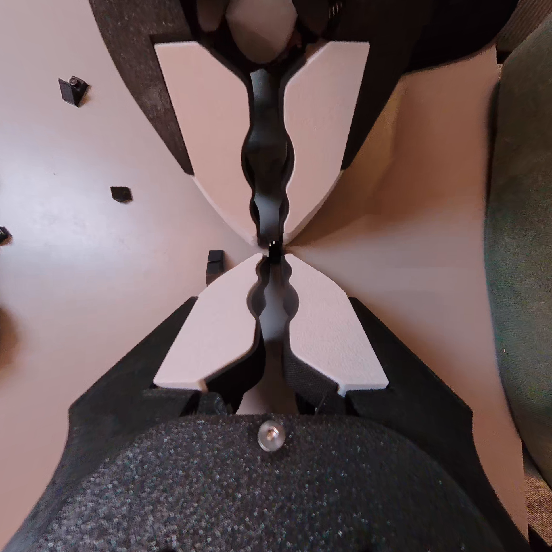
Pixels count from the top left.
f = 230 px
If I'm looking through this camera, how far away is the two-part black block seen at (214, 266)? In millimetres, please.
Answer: About 137 mm from the camera.
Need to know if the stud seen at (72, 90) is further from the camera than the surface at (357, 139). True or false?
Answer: True
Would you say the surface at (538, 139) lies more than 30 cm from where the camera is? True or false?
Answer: False
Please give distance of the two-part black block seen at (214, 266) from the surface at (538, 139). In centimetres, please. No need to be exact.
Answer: Estimated: 20 cm.
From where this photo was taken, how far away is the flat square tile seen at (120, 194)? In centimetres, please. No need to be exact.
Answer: About 14 cm.
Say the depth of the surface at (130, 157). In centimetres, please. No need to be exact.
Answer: About 15 cm from the camera.
